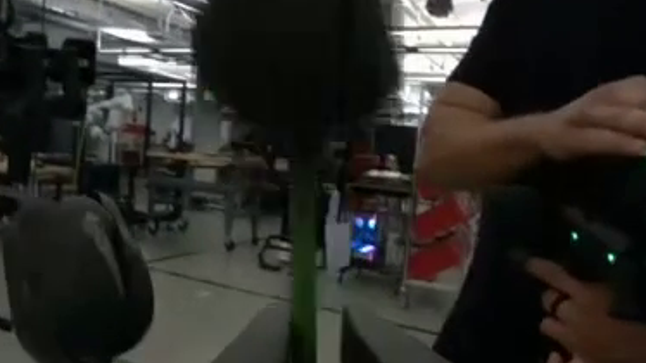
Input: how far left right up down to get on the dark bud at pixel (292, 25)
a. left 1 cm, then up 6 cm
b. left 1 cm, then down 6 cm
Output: a
